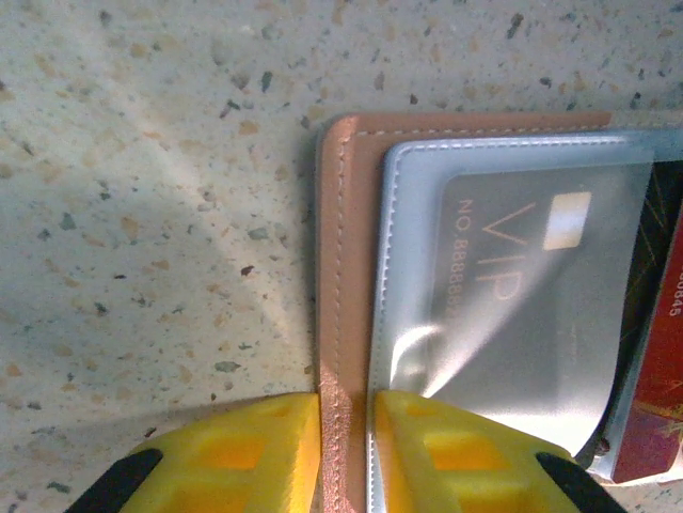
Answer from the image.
Give the depth of the black VIP card near (x=512, y=288) relative to the camera. Answer in m. Number only. -> 0.08
The point at (x=107, y=16) vs the point at (x=541, y=311): is the first one farther from the camera? -> No
Guess how far the point at (x=583, y=168) is from the lens. Answer in m. Number only. -> 0.08
What distance separates the point at (x=251, y=113) from the camera? Answer in m. Number only. -> 0.07
I want to know how far the black VIP card near (x=512, y=288) is from the point at (x=541, y=311). Answer in m. Number only. -> 0.01
How far is the point at (x=251, y=113) from the point at (x=635, y=58)? Answer in m. Number only. -> 0.08
